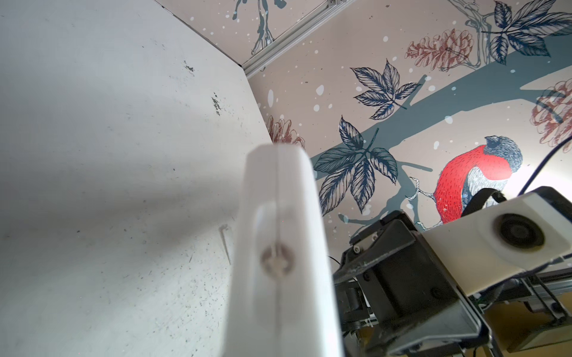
### From this vantage point, how far off is the surface at x=116, y=220?
(a) 0.223 m
(b) 0.431 m
(a) 0.223 m

### Give the 3D distance separating the surface at x=278, y=32 and the surface at x=477, y=95.
(a) 0.668 m
(b) 0.419 m
(a) 0.668 m

### How much more depth does the surface at x=278, y=32 have than the surface at x=155, y=262?
(a) 1.016 m
(b) 0.125 m
(c) 0.506 m
(d) 0.252 m
(c) 0.506 m

